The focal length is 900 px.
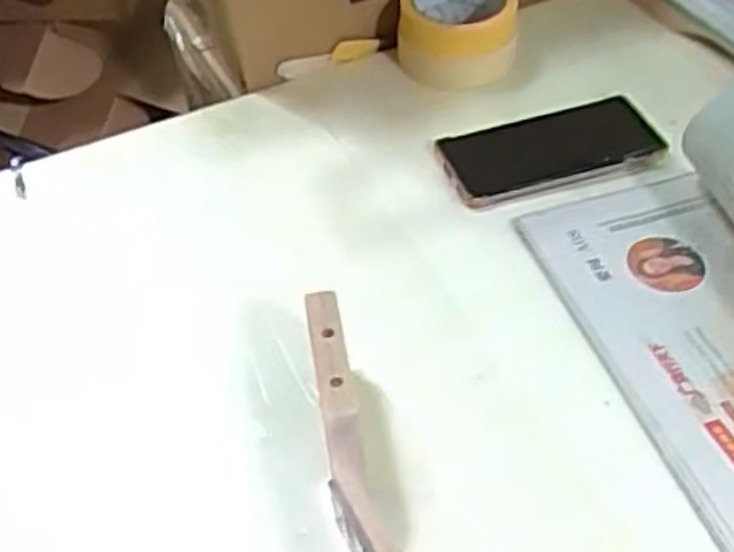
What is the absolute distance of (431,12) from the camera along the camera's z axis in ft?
2.62

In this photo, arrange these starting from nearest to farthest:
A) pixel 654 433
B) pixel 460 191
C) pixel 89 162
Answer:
pixel 654 433, pixel 460 191, pixel 89 162

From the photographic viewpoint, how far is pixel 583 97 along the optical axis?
0.72m

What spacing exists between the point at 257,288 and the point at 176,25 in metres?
0.44

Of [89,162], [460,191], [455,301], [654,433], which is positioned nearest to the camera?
[654,433]

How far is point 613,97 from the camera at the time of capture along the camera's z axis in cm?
72.2

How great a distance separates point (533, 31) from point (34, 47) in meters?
0.57

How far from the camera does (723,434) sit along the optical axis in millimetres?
520

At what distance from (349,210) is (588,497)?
26.6 cm

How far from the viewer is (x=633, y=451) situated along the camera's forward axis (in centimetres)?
52.2

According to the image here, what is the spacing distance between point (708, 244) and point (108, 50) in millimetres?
708

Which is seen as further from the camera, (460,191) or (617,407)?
(460,191)

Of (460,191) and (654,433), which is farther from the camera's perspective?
(460,191)

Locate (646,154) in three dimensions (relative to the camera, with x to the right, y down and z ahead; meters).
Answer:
(0.209, -0.091, 0.686)

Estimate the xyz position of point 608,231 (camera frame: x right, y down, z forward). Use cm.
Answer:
(16.8, -3.0, 63.0)

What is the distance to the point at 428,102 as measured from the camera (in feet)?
2.45

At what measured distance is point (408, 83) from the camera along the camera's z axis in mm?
774

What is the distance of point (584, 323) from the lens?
0.58 meters

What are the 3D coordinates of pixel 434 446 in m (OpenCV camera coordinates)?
(0.041, 0.104, 0.545)

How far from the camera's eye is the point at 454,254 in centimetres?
61.9

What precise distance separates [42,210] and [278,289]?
250mm

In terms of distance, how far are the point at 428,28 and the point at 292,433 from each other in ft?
1.31

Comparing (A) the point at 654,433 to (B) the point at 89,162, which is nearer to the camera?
(A) the point at 654,433
